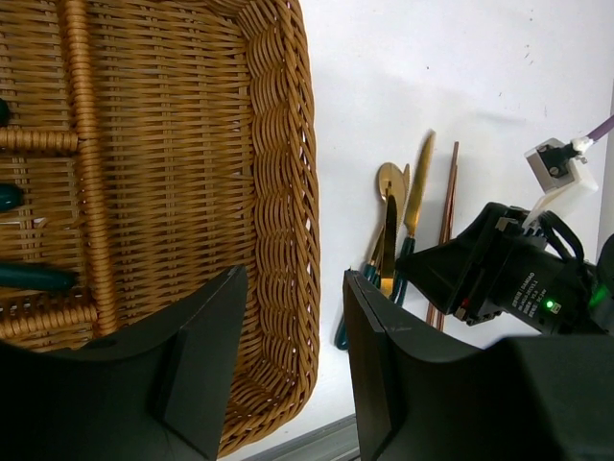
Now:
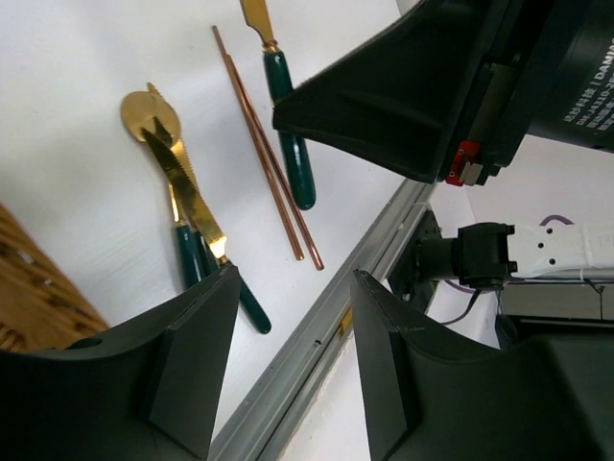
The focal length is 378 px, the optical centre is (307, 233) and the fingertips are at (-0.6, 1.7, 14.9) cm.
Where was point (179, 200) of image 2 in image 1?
[381, 243]
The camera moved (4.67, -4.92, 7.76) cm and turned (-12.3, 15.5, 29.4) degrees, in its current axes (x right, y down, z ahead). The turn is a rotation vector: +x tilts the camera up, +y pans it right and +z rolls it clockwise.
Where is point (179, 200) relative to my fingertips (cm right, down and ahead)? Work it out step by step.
Same point in image 1: (381, 243)
Lens distortion: small
With the camera's turn undone = (381, 243) rotated by (12.3, -15.5, -29.4) degrees = (257, 152)
Shift in x = 257 - 179 = 78 px
Pixels from centre = 257 - 307 = -50 px
Depth = (focal length * move right - pixels from centre * move ahead) / shift = (378 * 4.67 - (-50) * 7.76) / 78 = (1765.26 - (-388)) / 78 = 2153.26 / 78 = 27.6 cm
Right of the camera = (x - centre x) * depth / focal length = (179 - 307) * 27.6 / 378 = -9.3 cm
Down from the camera = (y - centre y) * depth / focal length = (200 - 233) * 27.6 / 378 = -2.4 cm
From the fingertips = (right, down, depth) - fingertips = (-9.3, -2.4, 27.6) - (-0.6, 1.7, 14.9) = (-8.7, -4.1, 12.7) cm
If I closed now, would that point be between the fingertips? no
